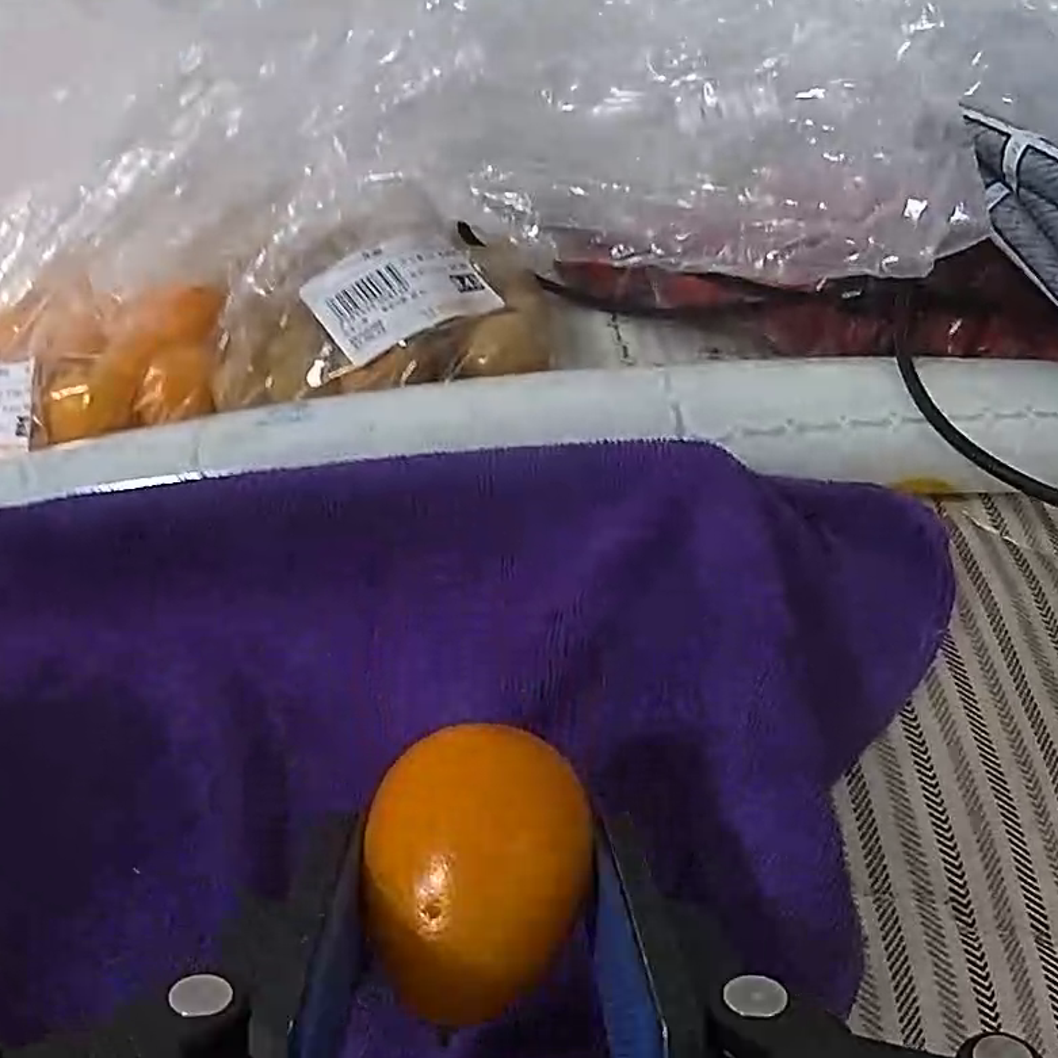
- estimated width of the oval orange fruit at column 478, row 832: 1.1 inches
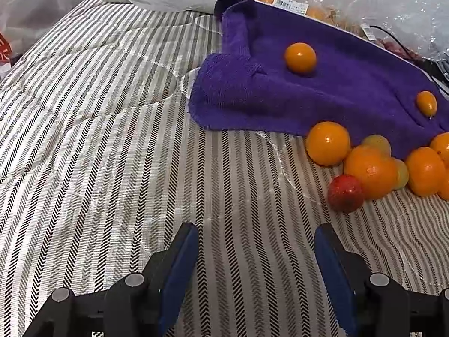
- estimated width of the orange at column 328, row 143: 1.3 inches
